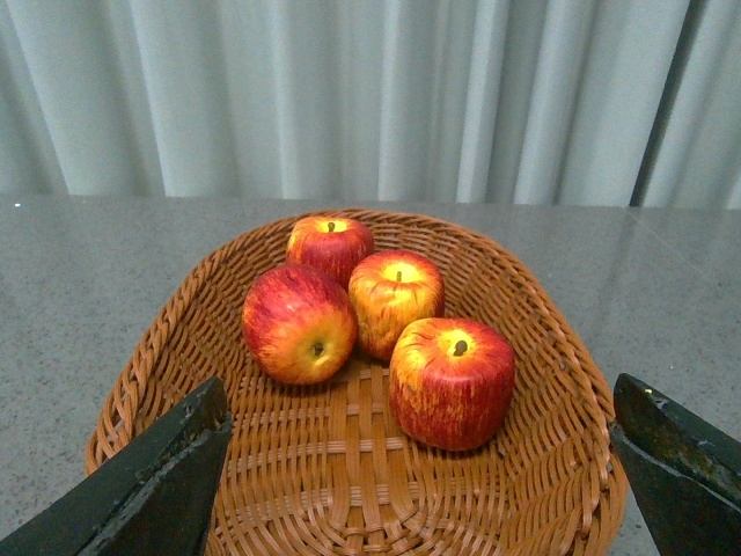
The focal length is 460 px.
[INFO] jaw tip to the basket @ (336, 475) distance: 0.17 m
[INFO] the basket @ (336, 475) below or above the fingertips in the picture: below
